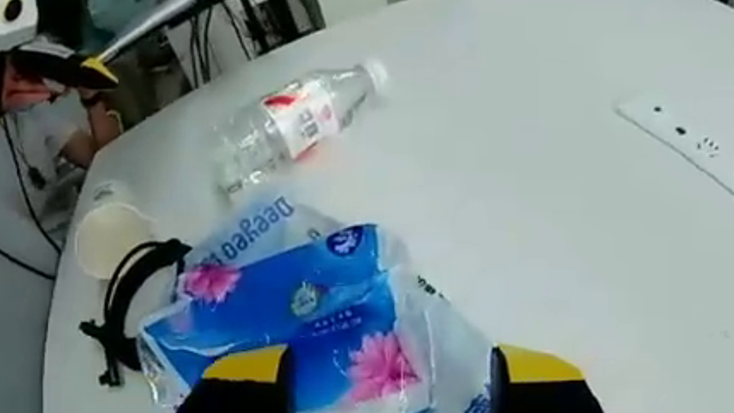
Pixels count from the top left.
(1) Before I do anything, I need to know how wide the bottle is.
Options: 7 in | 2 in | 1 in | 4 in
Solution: 2 in
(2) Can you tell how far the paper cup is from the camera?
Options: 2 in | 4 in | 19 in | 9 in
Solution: 9 in
